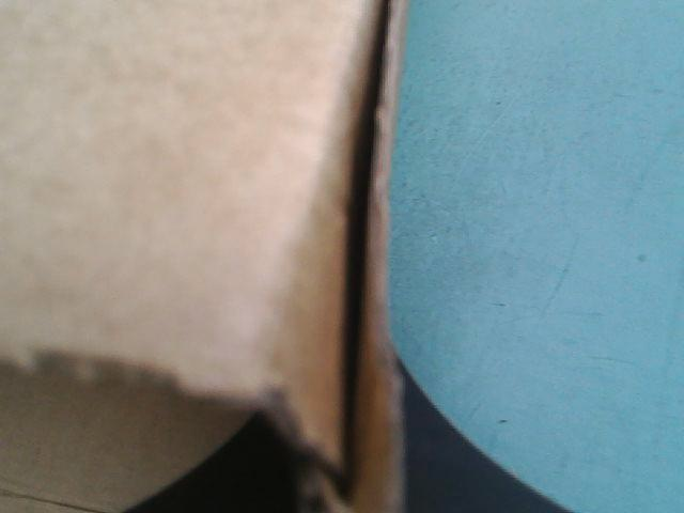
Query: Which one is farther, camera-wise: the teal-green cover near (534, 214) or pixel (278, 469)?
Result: teal-green cover near (534, 214)
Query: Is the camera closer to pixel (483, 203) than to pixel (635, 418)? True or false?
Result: False
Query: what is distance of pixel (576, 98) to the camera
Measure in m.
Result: 0.301
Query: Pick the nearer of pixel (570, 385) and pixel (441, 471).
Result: pixel (441, 471)
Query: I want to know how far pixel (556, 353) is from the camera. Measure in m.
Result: 0.255
